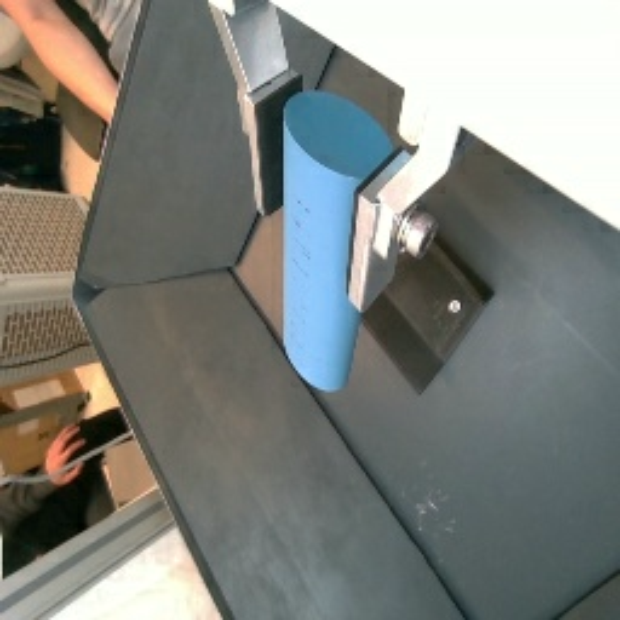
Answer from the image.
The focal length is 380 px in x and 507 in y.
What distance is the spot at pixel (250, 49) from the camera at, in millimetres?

123

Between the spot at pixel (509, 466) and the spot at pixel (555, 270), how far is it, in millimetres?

157

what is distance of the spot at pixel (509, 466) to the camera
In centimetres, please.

39.1

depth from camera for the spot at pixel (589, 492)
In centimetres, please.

35.4

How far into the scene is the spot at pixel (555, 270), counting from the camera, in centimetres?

35.6

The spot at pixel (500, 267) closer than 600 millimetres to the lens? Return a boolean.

true

